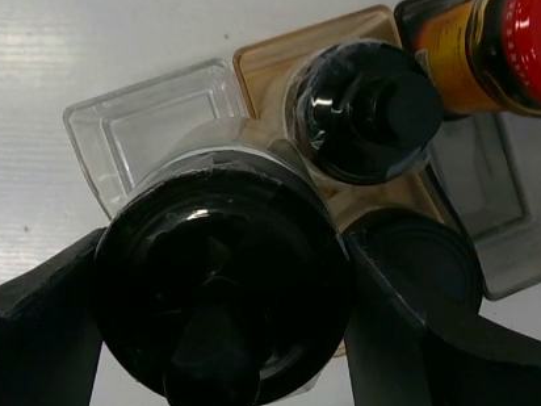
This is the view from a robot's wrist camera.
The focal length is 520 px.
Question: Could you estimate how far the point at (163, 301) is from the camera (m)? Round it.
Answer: Maybe 0.11m.

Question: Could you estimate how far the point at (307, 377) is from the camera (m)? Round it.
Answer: Maybe 0.12m.

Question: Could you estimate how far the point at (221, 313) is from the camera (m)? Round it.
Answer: Maybe 0.09m.

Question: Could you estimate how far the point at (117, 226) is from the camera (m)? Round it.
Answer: Maybe 0.11m.

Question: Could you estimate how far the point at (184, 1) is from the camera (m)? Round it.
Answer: Maybe 0.29m.

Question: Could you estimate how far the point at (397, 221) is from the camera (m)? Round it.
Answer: Maybe 0.22m.

